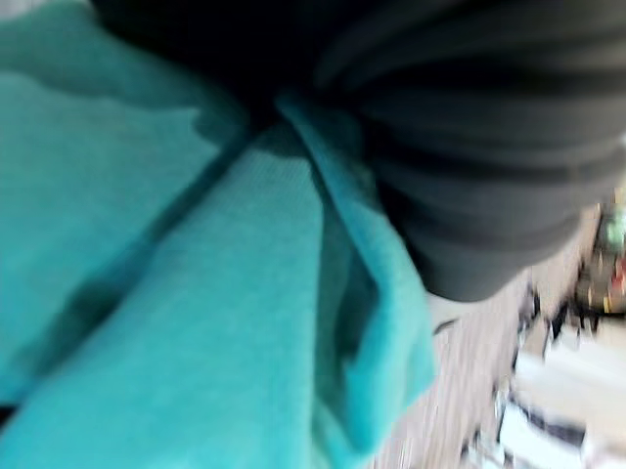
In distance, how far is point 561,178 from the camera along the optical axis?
0.065 meters

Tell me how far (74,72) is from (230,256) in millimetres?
50

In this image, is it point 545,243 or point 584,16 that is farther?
point 545,243

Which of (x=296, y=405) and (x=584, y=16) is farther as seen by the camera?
(x=296, y=405)

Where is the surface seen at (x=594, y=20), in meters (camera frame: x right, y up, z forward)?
(0.043, 0.035, 0.046)

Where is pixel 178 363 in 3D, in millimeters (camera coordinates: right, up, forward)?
(-29, -25, 61)

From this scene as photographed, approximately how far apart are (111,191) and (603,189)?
11.2cm

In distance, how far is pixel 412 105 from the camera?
0.061 meters

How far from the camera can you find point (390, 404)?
7.8cm

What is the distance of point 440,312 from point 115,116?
0.106 metres

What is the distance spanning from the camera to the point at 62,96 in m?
0.061

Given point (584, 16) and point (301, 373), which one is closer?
point (584, 16)

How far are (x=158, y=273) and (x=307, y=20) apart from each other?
6.1 centimetres

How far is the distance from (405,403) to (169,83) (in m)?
0.103

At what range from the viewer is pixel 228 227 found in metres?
0.066

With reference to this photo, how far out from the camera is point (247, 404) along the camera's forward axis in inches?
2.60

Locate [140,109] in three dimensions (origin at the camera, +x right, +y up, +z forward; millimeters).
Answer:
(-41, 30, 67)

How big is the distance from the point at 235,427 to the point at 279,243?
0.041 metres

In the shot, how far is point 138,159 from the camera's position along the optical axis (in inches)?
2.58

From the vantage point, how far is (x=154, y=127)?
0.221ft

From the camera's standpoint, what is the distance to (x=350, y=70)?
6.4 centimetres
